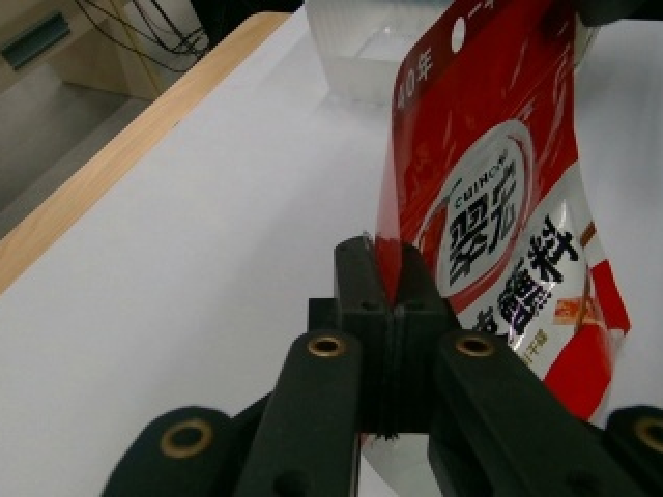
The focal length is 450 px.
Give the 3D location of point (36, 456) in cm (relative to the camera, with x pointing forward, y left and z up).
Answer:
(26.9, 18.0, -12.7)

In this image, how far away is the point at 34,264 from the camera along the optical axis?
37.0 centimetres

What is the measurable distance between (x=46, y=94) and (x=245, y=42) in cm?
164.6

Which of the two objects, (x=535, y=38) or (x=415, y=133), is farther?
(x=535, y=38)

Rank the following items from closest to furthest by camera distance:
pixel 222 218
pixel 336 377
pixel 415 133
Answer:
1. pixel 336 377
2. pixel 415 133
3. pixel 222 218

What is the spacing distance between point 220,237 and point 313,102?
0.575 ft

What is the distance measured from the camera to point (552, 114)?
0.166 m

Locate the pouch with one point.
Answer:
(496, 206)

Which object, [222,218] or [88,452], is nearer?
[88,452]

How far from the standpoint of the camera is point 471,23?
105 millimetres

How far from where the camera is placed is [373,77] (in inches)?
15.87

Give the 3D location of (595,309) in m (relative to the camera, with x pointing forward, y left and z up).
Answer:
(0.212, -0.124, -0.029)

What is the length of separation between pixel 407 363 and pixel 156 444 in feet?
0.144

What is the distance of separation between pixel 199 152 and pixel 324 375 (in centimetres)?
39.5

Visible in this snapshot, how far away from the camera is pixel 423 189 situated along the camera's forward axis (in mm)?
113

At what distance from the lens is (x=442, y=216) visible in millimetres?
128

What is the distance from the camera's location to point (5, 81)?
120.5 centimetres

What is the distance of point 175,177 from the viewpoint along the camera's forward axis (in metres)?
0.407
